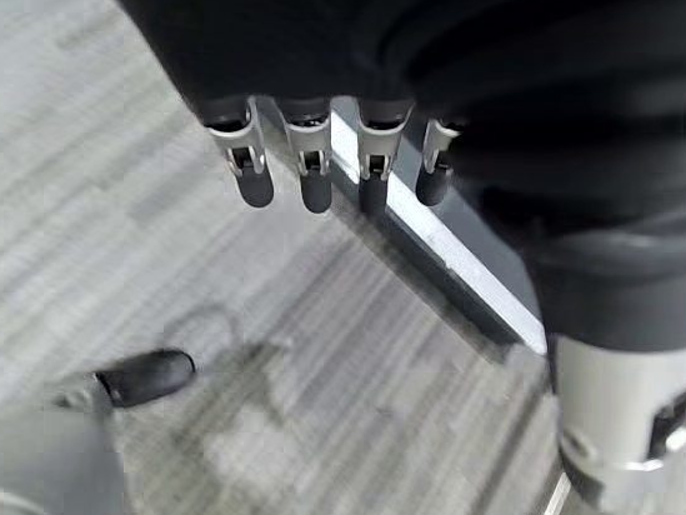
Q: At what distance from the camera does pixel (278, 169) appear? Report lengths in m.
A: Approximately 0.689 m.
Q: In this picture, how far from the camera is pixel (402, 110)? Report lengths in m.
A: Approximately 0.133 m.
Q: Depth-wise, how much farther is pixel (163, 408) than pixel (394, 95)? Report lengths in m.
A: Approximately 0.447 m.
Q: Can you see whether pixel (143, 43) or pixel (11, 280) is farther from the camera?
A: Pixel (143, 43).
